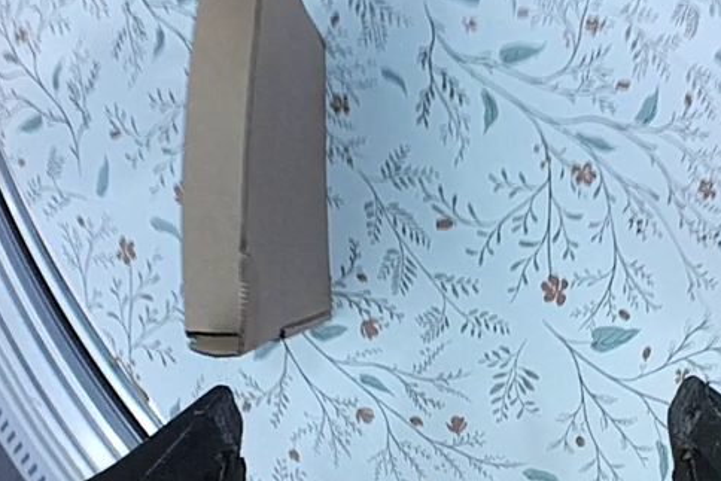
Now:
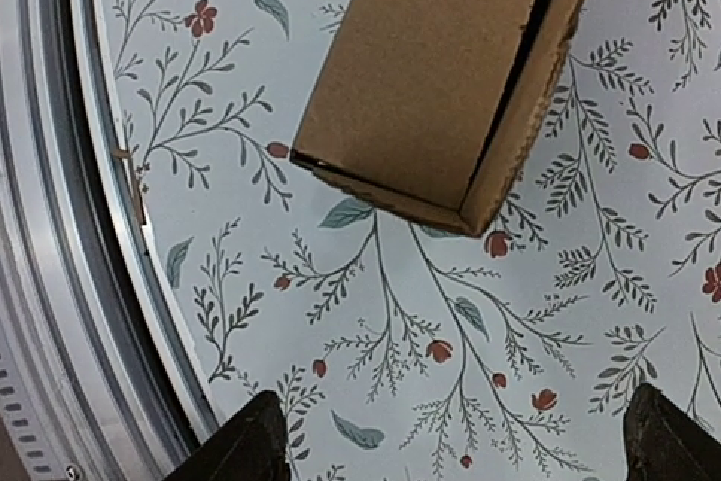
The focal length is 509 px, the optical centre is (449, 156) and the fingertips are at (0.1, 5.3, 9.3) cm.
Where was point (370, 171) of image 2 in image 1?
[224, 330]
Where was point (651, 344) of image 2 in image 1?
[521, 356]
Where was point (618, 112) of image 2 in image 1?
[417, 202]
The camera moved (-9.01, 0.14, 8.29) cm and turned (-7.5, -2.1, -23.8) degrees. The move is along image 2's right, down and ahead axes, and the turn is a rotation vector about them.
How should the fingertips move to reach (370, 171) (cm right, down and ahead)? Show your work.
In image 1: (224, 330)
Lens distortion: too large to triangulate
Estimated depth ≈ 13.2 cm
Right of the camera = (x − centre x) × depth / focal length = (370 − 449) × 13.2 / 509 = -2.0 cm
Down from the camera = (y − centre y) × depth / focal length = (171 − 156) × 13.2 / 509 = 0.4 cm
From the fingertips = (right, down, depth) − fingertips = (-2.0, 0.4, 13.2) − (0.1, 5.3, 9.3) = (-2.1, -4.9, 3.9) cm
Would the fingertips close on that exact spot? no
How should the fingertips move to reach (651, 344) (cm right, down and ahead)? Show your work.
In image 1: (521, 356)
Lens distortion: too large to triangulate
Estimated depth ≈ 22.5 cm
Right of the camera ≈ 10.0 cm
Down from the camera ≈ 9.2 cm
From the fingertips = (right, down, depth) − fingertips = (10.0, 9.2, 22.5) − (0.1, 5.3, 9.3) = (9.9, 3.9, 13.2) cm
Would the fingertips close on that exact spot? no
